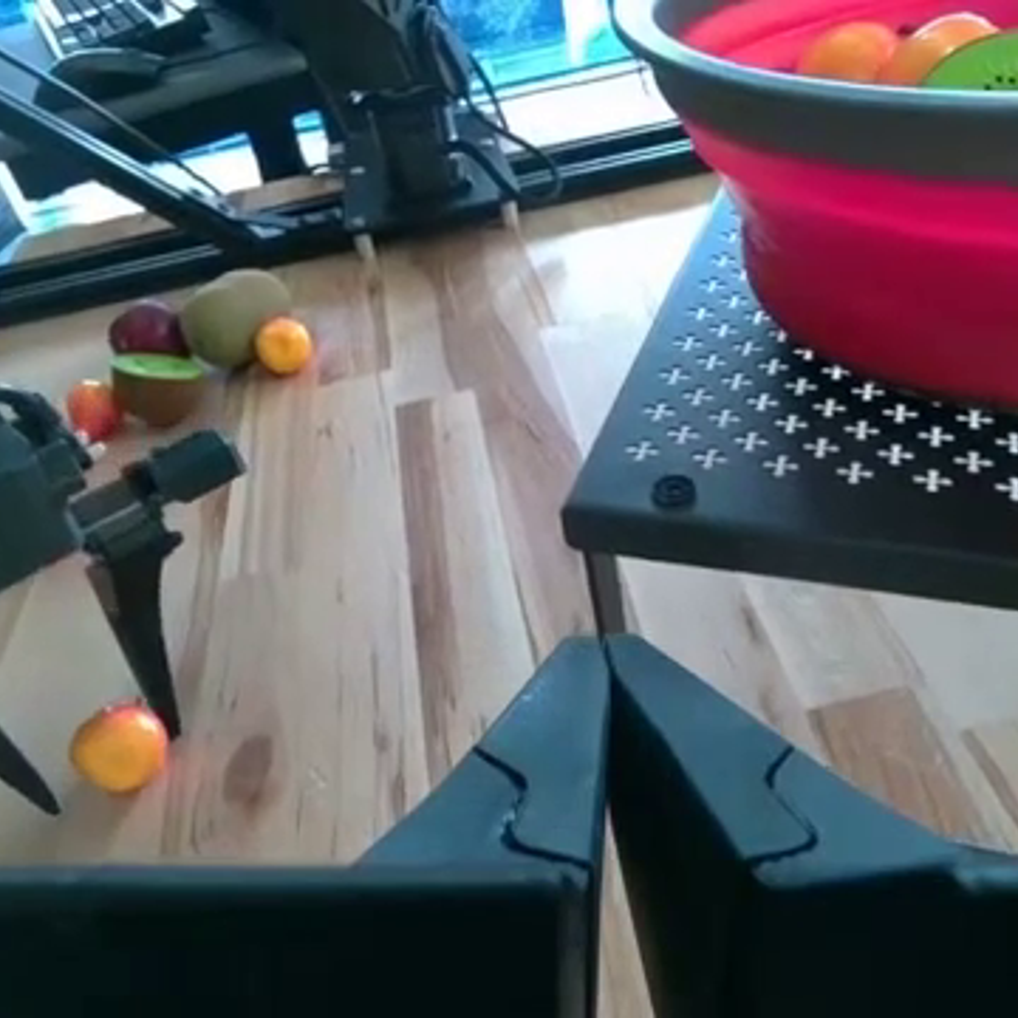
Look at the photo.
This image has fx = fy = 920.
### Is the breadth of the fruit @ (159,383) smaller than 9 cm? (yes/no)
Yes.

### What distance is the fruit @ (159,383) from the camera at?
About 50.0 cm.

